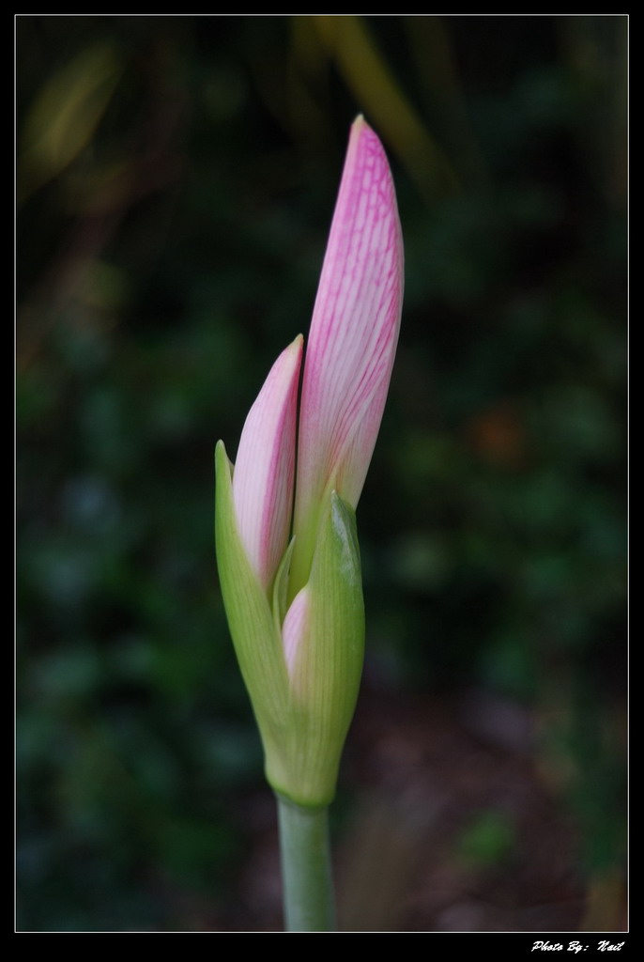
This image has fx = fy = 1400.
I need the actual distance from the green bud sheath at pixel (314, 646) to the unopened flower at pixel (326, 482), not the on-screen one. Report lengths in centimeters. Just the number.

3.5

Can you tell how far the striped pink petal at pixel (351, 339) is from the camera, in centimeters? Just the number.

27.9

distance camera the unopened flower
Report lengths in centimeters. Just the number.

29.6

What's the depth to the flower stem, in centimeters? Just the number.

30.5

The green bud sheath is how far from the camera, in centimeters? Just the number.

29.6

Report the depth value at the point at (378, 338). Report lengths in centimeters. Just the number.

28.0

